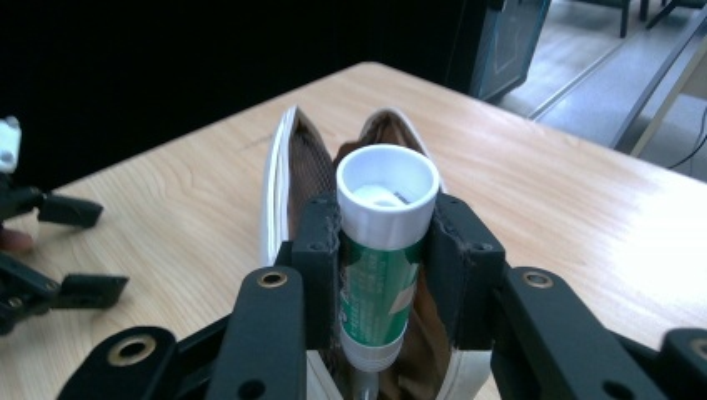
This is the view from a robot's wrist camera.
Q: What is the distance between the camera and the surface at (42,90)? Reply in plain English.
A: The distance between the camera and the surface at (42,90) comes out to 64.7 cm.
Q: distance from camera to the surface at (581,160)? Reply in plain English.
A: The camera depth at the surface at (581,160) is 38.1 cm.
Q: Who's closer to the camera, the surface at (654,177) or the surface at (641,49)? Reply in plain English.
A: Of the surface at (654,177) and the surface at (641,49), the one in front from the camera's view is the surface at (654,177).
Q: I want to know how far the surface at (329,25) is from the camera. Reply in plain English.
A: The surface at (329,25) sits 115.2 cm from the camera.
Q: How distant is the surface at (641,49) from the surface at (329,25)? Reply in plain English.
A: The real-world distance between the surface at (329,25) and the surface at (641,49) is approximately 226.2 cm.
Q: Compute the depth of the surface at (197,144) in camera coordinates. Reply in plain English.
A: Judging by eye, the surface at (197,144) is 41.0 cm from the camera.
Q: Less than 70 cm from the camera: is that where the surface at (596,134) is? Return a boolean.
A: False
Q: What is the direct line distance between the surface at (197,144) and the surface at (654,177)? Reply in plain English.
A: The real-world distance between the surface at (197,144) and the surface at (654,177) is approximately 48.2 cm.
